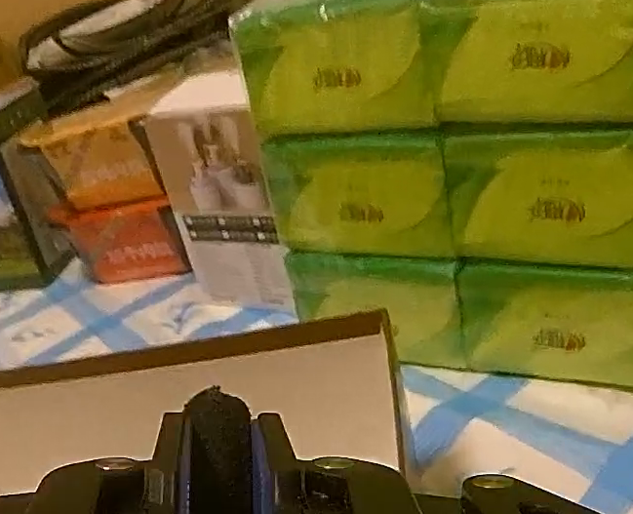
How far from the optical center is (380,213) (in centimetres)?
46.2

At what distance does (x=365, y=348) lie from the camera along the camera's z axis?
35.6 cm

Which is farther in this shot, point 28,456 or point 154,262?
point 154,262

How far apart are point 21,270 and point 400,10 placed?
1.787 ft

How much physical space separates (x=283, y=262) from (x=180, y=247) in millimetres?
161

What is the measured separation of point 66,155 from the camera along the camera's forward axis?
2.191ft

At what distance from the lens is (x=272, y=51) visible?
45.0 centimetres

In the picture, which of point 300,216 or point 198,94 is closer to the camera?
point 300,216

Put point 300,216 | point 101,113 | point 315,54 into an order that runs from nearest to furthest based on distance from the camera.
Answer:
point 315,54 < point 300,216 < point 101,113

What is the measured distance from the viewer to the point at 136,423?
382 millimetres

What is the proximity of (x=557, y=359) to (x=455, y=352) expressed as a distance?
70 millimetres

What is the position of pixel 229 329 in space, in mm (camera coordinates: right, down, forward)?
(-71, 60, 598)

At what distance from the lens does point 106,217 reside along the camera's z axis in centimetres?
69.0

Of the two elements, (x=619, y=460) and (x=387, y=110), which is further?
(x=387, y=110)

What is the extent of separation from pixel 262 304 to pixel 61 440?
248mm

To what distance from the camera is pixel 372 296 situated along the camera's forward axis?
1.614ft

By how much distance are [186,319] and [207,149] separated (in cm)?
16.0

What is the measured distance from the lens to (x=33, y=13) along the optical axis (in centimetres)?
154.9

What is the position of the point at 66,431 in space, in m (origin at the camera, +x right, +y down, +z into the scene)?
(-0.140, 0.100, 0.389)

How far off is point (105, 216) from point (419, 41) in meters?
0.402

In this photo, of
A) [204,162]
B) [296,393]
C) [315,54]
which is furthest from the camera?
[204,162]

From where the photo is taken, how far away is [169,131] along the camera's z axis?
22.24 inches

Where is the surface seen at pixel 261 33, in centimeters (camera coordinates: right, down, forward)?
(-3.3, -14.1, 44.7)
